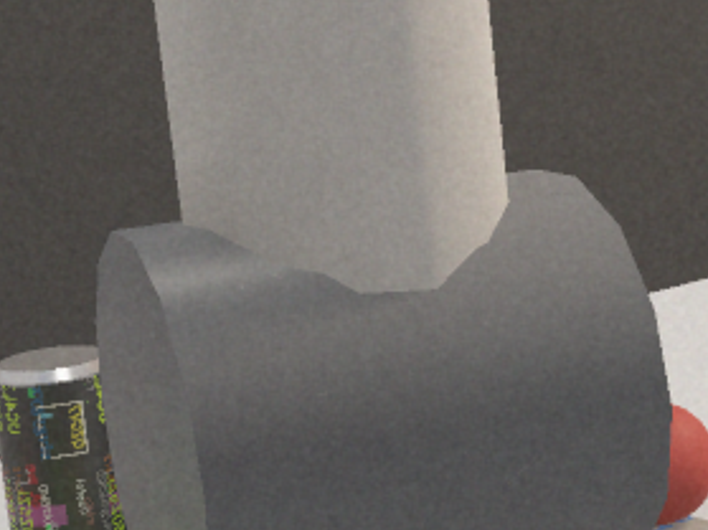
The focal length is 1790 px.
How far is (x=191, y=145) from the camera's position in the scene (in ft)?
1.390

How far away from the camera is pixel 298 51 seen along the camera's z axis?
403 millimetres

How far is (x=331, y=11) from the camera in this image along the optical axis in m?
0.401

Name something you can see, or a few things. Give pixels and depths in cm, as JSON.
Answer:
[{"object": "can", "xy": [62, 498], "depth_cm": 73.2}]

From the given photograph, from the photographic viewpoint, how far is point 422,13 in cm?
40.9

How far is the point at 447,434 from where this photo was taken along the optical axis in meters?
0.404

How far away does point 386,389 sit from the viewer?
40.0cm

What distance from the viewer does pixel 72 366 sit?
0.730 meters
